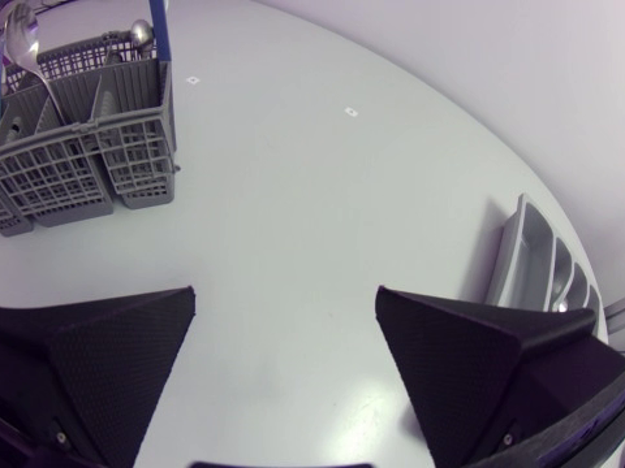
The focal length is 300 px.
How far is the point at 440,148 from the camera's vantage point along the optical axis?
16.99 inches

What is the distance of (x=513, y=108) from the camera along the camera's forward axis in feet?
1.59

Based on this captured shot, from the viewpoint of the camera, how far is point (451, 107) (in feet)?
1.72

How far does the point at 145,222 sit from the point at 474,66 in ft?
2.08

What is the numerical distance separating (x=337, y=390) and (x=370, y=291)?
0.326ft

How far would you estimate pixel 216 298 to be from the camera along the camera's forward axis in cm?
23.6

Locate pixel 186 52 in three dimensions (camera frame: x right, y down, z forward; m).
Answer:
(-0.200, -0.295, 0.383)

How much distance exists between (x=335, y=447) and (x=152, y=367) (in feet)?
0.68

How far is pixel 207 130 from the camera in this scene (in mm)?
316

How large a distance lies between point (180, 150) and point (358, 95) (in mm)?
293

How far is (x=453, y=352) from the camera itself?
0.06 meters

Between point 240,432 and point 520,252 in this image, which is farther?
point 520,252

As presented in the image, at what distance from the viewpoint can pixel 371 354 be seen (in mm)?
251

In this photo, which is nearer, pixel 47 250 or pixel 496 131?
pixel 47 250

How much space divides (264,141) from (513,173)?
0.49m

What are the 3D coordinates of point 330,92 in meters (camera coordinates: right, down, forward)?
(0.030, -0.215, 0.416)

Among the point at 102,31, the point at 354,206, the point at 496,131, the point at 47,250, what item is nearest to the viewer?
the point at 47,250

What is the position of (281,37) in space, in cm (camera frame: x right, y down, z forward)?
(-5.2, -37.9, 47.7)

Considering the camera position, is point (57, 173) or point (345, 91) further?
point (345, 91)

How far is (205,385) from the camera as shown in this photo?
0.20 metres

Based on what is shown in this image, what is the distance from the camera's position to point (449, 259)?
1.081 feet

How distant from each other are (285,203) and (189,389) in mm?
198

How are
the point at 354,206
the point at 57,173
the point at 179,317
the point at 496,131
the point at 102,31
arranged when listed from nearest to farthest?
the point at 179,317
the point at 57,173
the point at 354,206
the point at 102,31
the point at 496,131
